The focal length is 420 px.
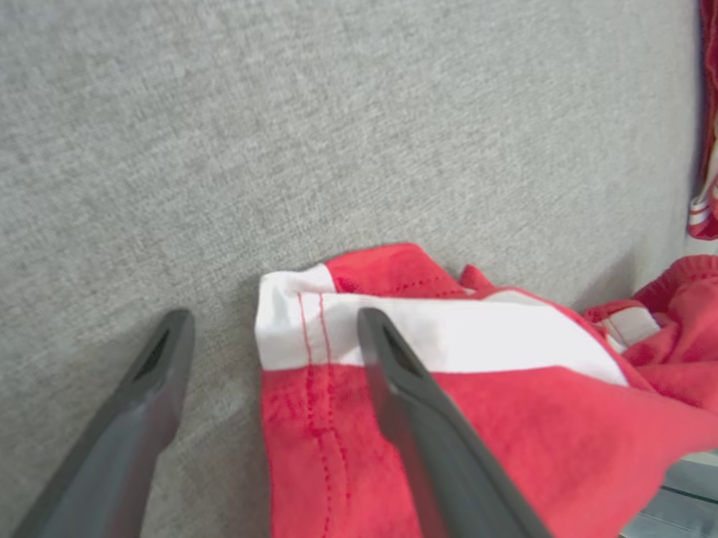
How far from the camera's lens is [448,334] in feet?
0.329

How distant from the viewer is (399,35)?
0.116 m

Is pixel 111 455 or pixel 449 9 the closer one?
pixel 111 455

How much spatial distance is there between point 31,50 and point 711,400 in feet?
0.725

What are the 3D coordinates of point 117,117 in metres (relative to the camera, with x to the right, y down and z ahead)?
(-0.046, -0.029, 0.074)

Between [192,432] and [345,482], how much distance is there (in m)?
0.036

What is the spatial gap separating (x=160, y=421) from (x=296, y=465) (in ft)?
0.117

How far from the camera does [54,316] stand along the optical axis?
0.234ft

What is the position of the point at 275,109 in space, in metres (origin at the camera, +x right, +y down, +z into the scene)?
(-0.019, -0.037, 0.095)

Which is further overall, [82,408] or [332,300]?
[332,300]

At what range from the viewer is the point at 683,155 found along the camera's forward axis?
284 mm

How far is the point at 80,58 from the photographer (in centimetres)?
6.8

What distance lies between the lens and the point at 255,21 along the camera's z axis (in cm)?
8.9

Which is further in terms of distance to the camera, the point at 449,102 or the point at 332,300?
the point at 449,102

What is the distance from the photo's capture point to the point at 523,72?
15.6 centimetres

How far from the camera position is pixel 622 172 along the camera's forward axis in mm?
223

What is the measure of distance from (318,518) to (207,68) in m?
0.100
